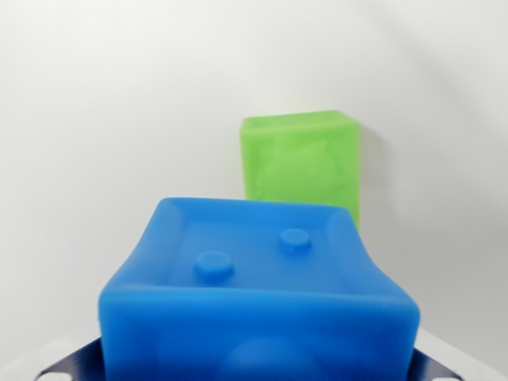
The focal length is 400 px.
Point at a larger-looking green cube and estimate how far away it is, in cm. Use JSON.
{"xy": [300, 156], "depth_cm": 18.4}
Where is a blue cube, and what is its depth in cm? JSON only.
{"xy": [294, 325], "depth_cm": 7.5}
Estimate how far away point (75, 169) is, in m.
0.24
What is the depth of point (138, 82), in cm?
22.3
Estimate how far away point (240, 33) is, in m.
0.22
